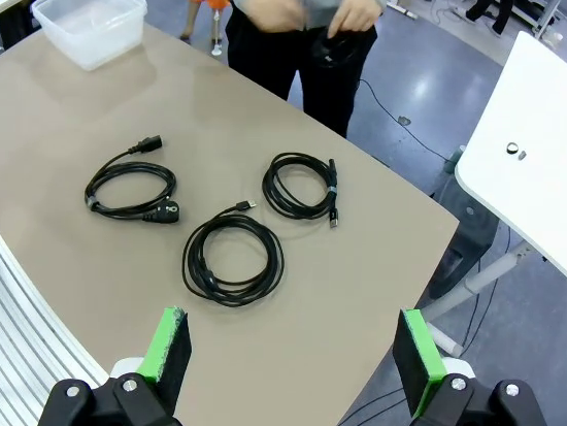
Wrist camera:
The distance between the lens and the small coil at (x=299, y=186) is 66.0 centimetres.
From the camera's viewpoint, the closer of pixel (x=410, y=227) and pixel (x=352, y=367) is pixel (x=352, y=367).
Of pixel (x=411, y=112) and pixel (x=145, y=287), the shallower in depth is pixel (x=145, y=287).
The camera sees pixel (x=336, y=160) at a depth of 70.1 centimetres.
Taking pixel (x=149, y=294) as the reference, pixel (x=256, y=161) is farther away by 15.0 centimetres.
